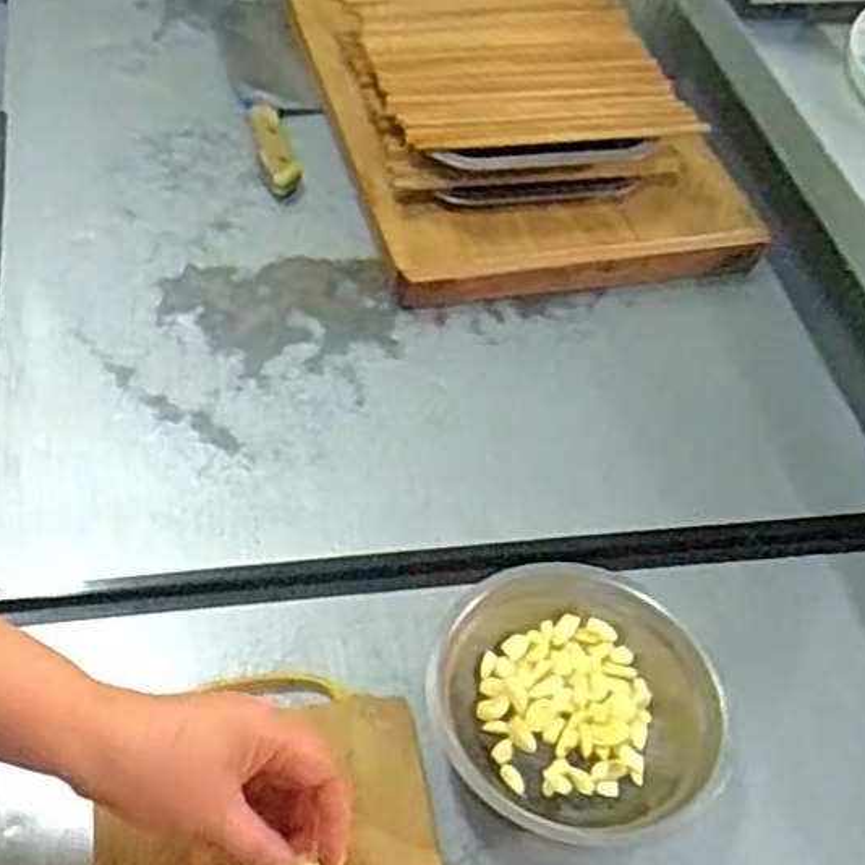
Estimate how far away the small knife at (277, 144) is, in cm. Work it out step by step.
Edges: (258, 100), (290, 197)
Physical span across the view: about 8.7 cm
Apparent span = sqrt((290 - 258)^2 + (197 - 100)^2) = 102 px
Focal length: about 1000 px
Depth = focal length * physical span / apparent span = 1000 * 8.7 / 102 = 85.3 cm
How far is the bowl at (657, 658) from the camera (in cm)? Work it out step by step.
Edges: (427, 704), (727, 704)
Physical span across the view: about 17.0 cm
Apparent span = 727 - 427 = 300 px
Depth = focal length * physical span / apparent span = 1000 * 17.0 / 300 = 56.7 cm
